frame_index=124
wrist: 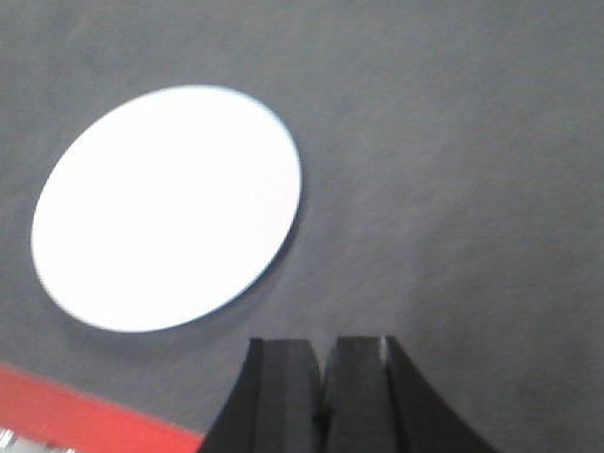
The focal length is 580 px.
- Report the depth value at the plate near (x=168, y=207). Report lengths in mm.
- 406 millimeters
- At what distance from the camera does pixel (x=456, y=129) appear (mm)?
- 392 millimeters
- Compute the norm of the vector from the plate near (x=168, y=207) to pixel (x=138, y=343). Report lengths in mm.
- 97 millimeters
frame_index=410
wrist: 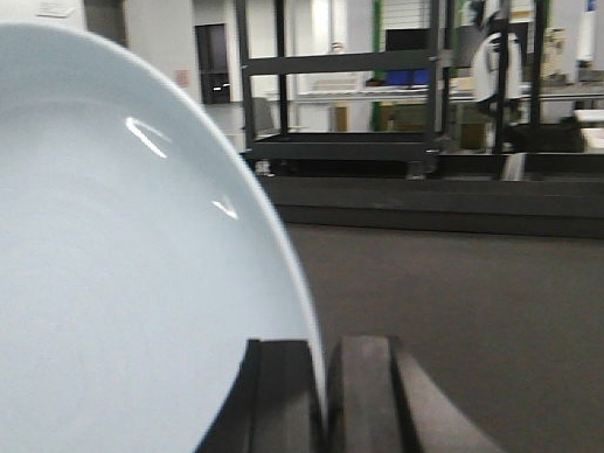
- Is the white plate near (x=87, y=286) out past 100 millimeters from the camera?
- yes
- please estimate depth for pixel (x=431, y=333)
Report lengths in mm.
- 731 millimeters
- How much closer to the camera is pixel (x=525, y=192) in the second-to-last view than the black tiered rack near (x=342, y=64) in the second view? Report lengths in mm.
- 1460 millimeters
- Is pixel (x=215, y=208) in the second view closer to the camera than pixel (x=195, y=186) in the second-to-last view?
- yes
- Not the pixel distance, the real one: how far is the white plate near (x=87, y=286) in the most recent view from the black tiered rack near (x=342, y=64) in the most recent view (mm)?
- 1741 millimeters
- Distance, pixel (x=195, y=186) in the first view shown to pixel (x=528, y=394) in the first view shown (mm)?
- 251 millimeters
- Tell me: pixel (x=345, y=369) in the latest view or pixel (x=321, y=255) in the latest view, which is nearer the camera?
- pixel (x=345, y=369) in the latest view
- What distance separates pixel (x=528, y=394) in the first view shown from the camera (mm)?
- 306 millimeters
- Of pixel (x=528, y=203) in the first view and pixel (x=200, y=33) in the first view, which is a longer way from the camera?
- pixel (x=200, y=33) in the first view
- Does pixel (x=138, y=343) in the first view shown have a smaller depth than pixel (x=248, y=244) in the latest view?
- no
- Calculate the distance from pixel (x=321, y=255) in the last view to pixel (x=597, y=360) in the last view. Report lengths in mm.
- 496 millimeters
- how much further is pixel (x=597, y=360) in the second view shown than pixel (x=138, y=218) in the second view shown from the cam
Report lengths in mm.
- 470 millimeters
